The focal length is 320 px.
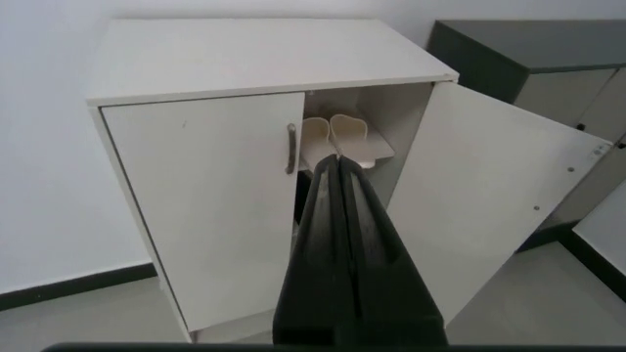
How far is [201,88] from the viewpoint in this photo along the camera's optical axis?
322 mm

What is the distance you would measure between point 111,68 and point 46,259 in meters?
0.607

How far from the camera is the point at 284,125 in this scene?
385mm

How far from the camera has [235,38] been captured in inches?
17.29

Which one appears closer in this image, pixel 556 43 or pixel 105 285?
pixel 556 43

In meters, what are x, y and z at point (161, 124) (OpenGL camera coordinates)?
(-0.153, 0.055, -0.330)

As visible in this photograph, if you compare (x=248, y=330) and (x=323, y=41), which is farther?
(x=248, y=330)

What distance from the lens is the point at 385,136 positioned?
610mm

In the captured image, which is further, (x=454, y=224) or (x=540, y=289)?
(x=540, y=289)

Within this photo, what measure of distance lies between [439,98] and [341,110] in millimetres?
268

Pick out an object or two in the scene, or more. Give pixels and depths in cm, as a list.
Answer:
- cream slippers (336,137): 57.5 cm

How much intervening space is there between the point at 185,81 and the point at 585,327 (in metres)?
1.174

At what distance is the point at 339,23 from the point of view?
54.3cm

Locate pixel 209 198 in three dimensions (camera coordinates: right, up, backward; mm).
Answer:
(-132, -26, -420)

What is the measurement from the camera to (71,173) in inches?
23.49

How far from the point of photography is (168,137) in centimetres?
34.2

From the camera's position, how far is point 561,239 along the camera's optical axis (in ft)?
3.587

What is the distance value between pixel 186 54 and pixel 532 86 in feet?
1.679
